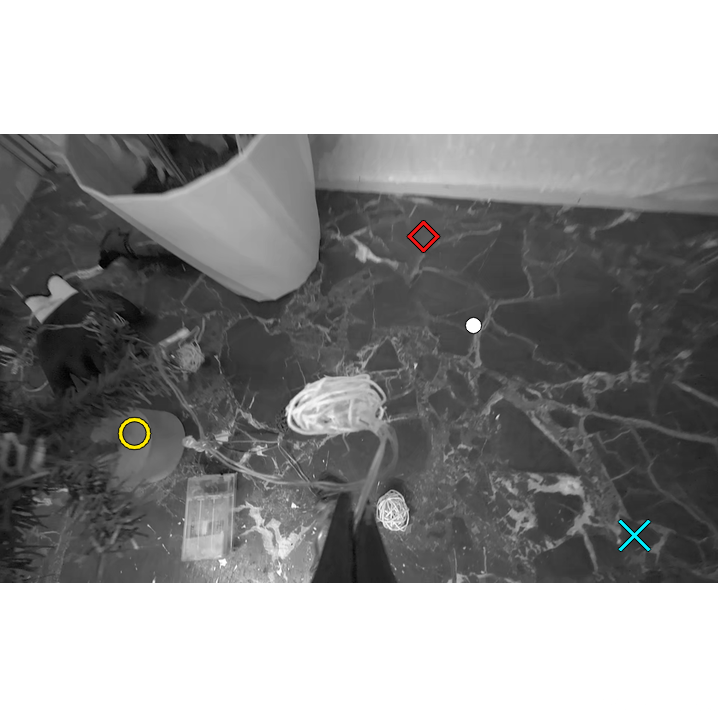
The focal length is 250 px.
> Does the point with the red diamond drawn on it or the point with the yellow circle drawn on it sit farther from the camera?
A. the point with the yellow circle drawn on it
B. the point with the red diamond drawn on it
B
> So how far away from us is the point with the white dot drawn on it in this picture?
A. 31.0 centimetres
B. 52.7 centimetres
A
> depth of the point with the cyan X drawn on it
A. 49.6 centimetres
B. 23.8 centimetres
B
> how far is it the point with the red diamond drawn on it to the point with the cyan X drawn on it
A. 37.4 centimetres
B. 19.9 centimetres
A
